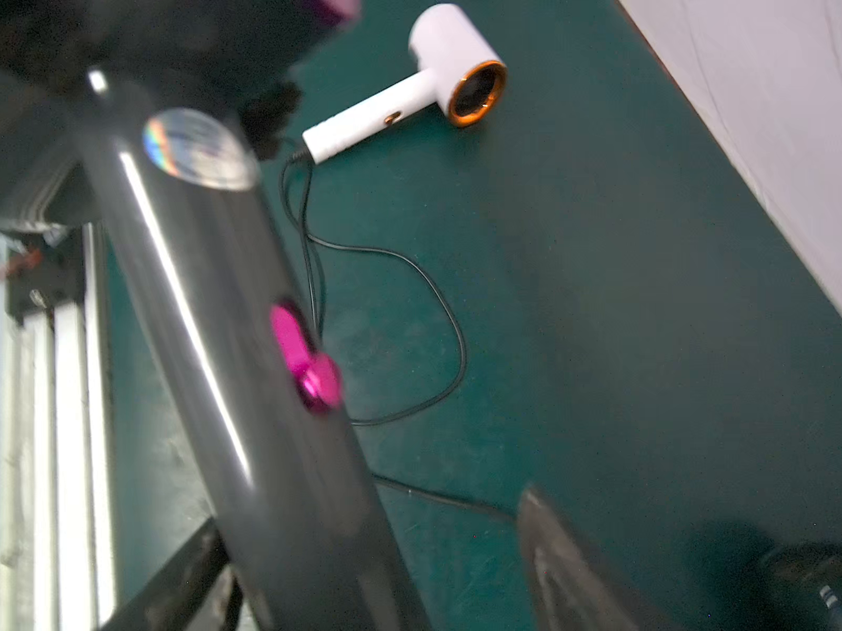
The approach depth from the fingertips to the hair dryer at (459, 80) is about 38.4 cm.
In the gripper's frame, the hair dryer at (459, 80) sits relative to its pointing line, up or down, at 12.1 cm up.
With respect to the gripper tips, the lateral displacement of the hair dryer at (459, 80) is 7.9 cm to the right.
